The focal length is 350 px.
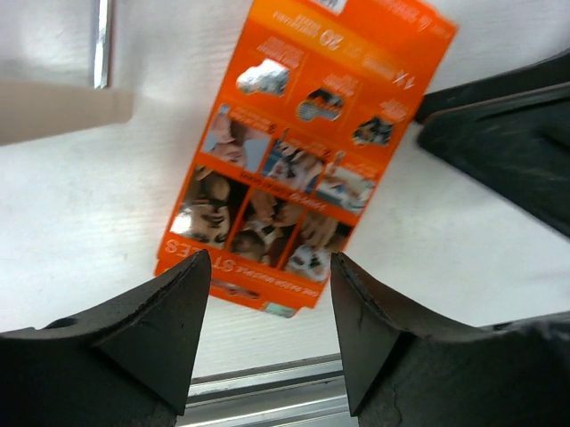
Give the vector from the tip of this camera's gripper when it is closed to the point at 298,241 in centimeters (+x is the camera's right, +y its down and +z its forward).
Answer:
(1.4, -0.4, 4.6)

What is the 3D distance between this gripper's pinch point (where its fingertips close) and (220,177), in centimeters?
5.4

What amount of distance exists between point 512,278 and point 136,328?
0.272 meters

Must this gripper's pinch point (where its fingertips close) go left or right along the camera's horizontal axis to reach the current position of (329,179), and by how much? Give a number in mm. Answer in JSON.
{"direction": "right", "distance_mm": 30}

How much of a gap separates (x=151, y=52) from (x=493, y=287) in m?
0.274

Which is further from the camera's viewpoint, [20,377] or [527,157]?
[527,157]

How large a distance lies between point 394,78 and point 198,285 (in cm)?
13.6

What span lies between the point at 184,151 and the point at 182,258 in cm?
5.9

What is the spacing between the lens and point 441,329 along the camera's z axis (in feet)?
0.224

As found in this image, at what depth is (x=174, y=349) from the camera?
0.101 meters

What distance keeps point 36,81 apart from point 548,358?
0.727ft

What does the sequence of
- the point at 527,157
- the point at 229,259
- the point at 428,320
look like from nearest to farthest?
the point at 428,320 → the point at 527,157 → the point at 229,259

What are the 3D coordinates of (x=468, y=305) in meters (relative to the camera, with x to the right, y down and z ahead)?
(0.138, 0.066, 0.259)

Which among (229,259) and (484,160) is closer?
(484,160)

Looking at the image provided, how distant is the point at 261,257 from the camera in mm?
195

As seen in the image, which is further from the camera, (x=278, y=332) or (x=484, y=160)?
(x=278, y=332)

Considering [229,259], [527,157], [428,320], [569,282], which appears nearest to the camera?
[428,320]

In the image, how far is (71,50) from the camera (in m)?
0.172

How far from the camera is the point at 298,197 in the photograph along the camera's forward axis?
18.7 centimetres

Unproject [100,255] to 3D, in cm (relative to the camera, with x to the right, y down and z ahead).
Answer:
(-10.9, 2.3, 20.7)

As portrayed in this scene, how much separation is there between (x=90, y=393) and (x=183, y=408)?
0.060 m

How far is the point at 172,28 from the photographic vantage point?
0.577 feet

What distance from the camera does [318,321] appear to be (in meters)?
0.244

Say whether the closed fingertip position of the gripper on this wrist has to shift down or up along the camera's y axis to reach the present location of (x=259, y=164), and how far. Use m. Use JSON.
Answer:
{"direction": "up", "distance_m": 0.044}

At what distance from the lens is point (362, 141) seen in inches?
7.18

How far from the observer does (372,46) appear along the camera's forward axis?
168 millimetres

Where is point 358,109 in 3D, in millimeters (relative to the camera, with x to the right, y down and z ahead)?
(38, -55, 177)
